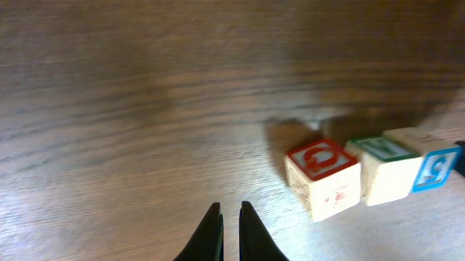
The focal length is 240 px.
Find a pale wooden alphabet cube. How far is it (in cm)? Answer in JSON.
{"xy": [322, 169], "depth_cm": 12.5}
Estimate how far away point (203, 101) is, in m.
0.115
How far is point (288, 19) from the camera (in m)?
0.111
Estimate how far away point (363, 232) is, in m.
0.208
